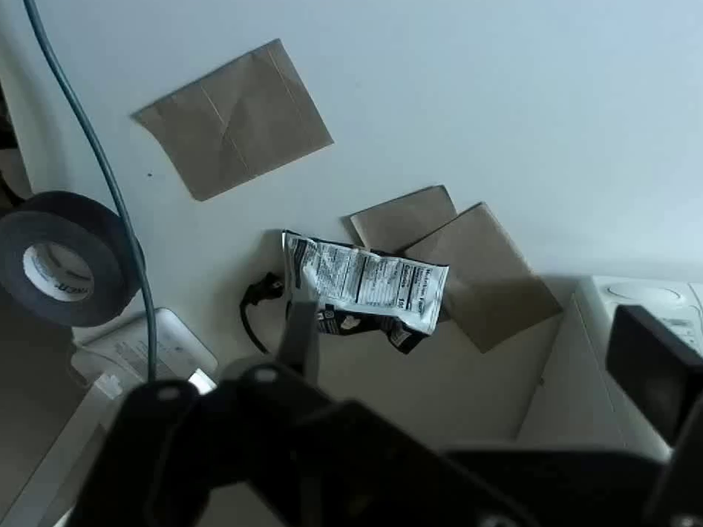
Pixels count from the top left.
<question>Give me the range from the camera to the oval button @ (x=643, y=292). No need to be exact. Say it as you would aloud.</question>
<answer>Fifty-one centimetres.</answer>
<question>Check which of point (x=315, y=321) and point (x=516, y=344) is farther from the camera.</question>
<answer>Point (x=516, y=344).</answer>
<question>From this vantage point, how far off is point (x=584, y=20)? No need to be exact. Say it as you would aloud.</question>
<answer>Forty-four centimetres.</answer>
